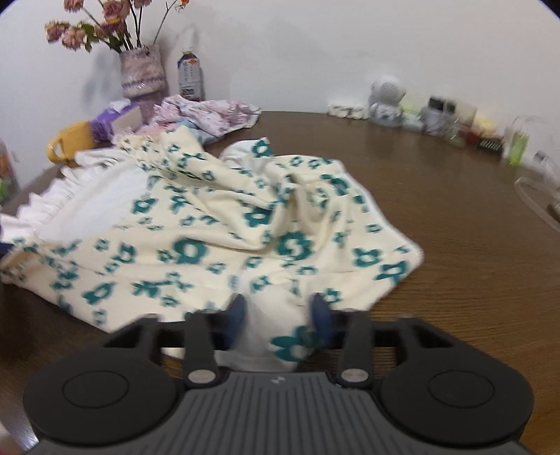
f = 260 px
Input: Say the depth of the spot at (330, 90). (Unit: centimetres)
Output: 61.3
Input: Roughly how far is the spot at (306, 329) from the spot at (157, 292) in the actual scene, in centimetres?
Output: 9.9
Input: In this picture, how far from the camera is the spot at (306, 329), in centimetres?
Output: 12.4
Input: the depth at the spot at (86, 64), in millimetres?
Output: 604
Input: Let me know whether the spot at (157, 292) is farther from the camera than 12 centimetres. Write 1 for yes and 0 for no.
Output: 1
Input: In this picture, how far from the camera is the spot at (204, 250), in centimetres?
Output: 19.2
